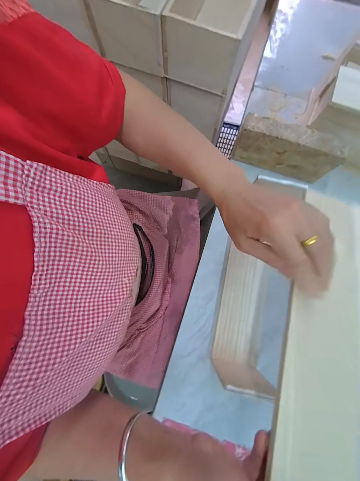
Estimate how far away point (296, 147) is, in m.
0.395
